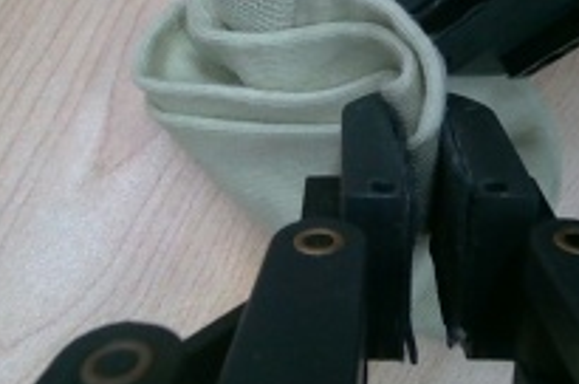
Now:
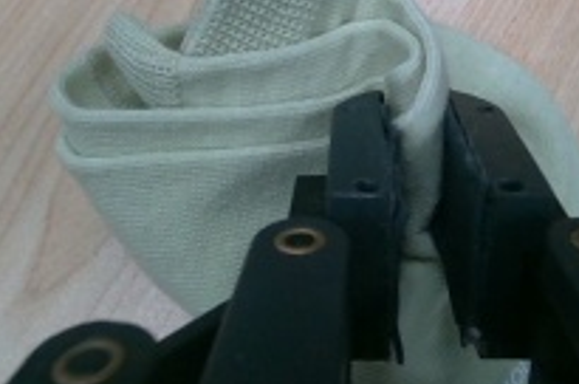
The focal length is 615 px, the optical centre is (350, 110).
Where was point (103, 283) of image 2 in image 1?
[164, 160]
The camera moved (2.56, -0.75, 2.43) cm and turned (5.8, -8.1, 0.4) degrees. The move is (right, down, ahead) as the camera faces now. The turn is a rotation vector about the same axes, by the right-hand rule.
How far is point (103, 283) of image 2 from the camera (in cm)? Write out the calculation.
Same point in image 1: (164, 160)
Lens distortion: small
Corrected for the turn = (164, 160) rotated by (-5.8, 8.1, -0.4) degrees = (254, 222)
Disparity in x = 254 - 103 = 151 px
Pixels from centre = 254 - 350 = -96 px
Depth = (focal length * move right - pixels from centre * move ahead) / disparity = (615 * 2.56 - (-96) * 2.43) / 151 = (1574.4 - (-233.28)) / 151 = 1807.68 / 151 = 12.0 cm
